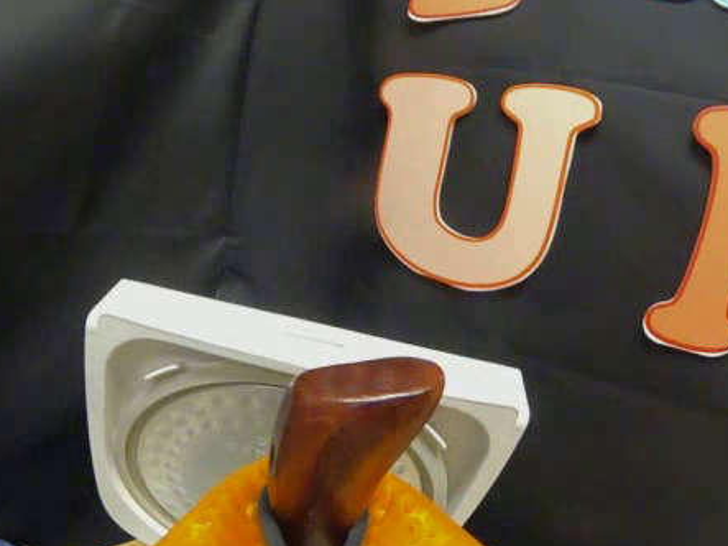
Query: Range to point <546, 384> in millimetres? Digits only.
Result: 622
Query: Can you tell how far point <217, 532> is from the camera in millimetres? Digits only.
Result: 99
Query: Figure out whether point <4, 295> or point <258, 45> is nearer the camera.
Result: point <4, 295>
